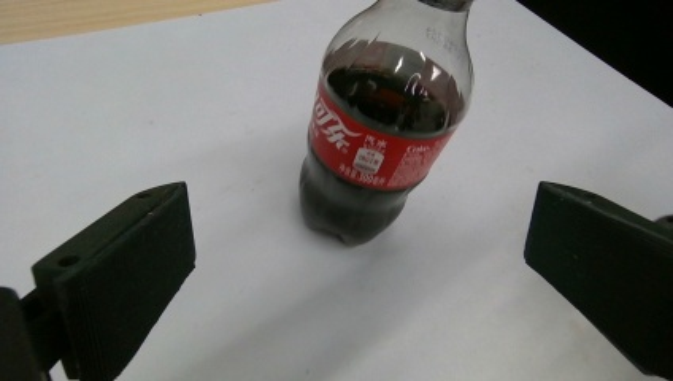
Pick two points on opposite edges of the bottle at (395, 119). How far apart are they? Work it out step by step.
Real size: about 5.5 cm
Endpoints: (315, 103), (453, 131)
Size in pixels = sqrt((453 - 315)^2 + (131 - 103)^2) = 141 px
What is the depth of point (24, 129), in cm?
20.8
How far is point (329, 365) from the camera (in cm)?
16.8
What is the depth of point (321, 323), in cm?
17.9
